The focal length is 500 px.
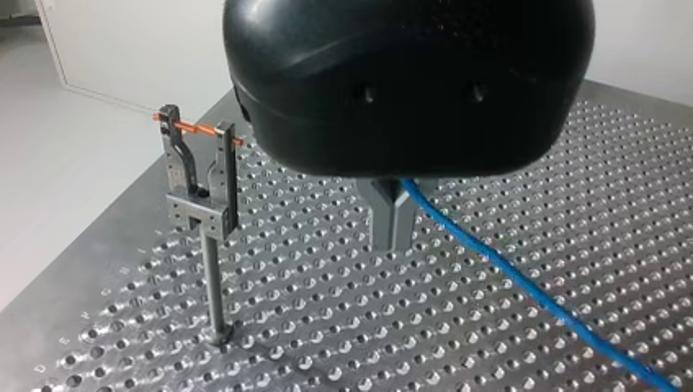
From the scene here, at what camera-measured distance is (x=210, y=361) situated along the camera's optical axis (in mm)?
312

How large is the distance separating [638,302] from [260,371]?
29.4cm

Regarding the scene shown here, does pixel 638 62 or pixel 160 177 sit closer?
pixel 160 177

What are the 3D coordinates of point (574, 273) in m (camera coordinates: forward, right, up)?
(0.404, 0.180, -0.050)

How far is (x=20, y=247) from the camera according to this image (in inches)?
45.87

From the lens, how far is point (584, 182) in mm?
496

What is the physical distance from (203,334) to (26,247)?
3.522 ft

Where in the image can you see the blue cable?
[523,283]

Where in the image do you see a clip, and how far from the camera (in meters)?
(200, 191), 0.241 meters

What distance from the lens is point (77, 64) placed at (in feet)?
5.04

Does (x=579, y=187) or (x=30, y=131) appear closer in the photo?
(x=579, y=187)

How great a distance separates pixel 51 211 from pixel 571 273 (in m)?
1.26

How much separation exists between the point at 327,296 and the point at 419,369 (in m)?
0.08

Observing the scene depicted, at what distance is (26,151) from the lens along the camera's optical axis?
139.1cm

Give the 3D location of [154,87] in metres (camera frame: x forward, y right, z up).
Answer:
(1.492, -0.591, 0.372)

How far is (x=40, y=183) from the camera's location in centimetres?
131.1

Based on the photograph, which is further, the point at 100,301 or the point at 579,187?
the point at 579,187

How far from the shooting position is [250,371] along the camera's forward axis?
0.31 meters

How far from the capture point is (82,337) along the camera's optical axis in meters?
0.31
